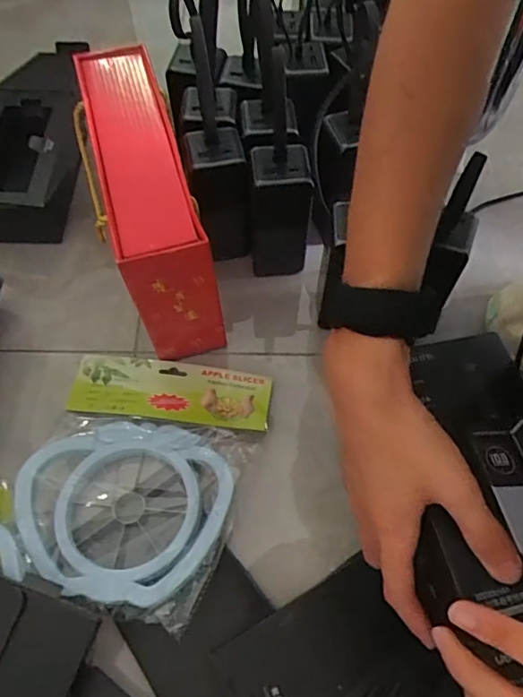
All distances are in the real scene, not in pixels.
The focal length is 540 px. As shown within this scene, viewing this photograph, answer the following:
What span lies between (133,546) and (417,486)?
23.2 centimetres

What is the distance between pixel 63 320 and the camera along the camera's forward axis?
1.781ft

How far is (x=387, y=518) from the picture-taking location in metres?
0.315

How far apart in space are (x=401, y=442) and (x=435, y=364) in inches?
3.51

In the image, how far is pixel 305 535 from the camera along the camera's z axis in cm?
44.0

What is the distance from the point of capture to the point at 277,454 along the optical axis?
17.88 inches

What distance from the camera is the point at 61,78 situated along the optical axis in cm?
65.0

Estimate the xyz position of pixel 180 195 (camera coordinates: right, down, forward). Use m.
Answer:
(-0.067, -0.126, 0.442)

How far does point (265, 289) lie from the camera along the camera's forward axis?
574 mm

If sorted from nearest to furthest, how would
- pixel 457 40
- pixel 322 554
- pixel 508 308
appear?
pixel 457 40 → pixel 322 554 → pixel 508 308

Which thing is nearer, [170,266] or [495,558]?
[495,558]

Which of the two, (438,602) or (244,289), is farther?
(244,289)

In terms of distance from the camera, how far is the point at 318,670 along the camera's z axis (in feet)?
1.209

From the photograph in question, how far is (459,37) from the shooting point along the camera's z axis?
0.929 ft

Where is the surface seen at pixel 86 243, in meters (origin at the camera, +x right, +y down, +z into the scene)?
(-0.190, -0.114, 0.583)

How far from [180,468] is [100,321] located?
18.9 cm

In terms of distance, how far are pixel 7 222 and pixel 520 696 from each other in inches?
22.73

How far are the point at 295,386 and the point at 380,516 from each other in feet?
0.655

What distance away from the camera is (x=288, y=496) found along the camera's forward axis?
44.9 centimetres

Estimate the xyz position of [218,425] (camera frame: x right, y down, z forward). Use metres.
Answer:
(-0.037, 0.067, 0.467)

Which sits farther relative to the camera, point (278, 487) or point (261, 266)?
point (261, 266)

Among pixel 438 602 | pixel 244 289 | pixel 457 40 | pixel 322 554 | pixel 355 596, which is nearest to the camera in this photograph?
pixel 457 40

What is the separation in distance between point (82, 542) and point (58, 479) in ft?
0.175
